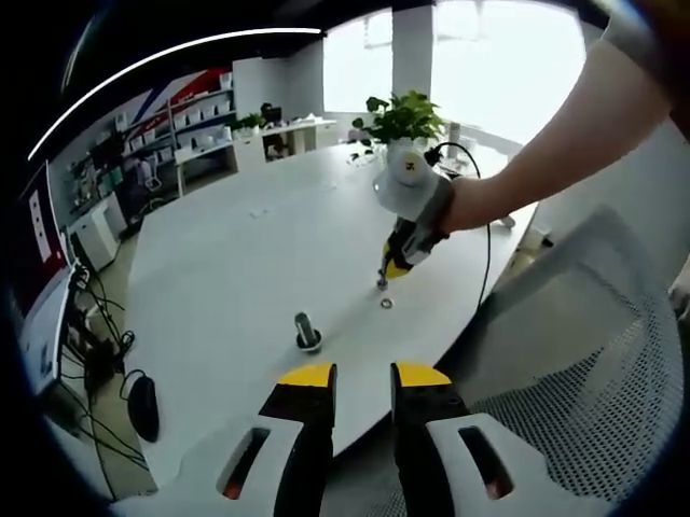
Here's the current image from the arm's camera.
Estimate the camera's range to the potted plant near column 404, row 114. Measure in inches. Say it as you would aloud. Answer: thirty-two inches
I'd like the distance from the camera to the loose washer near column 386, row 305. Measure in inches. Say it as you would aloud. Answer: fourteen inches
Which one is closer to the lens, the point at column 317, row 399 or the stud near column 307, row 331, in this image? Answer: the point at column 317, row 399
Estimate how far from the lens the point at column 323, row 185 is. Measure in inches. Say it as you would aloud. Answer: thirty inches
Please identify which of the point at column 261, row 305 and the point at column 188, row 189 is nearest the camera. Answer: the point at column 261, row 305
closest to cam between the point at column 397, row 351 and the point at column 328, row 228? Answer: the point at column 397, row 351
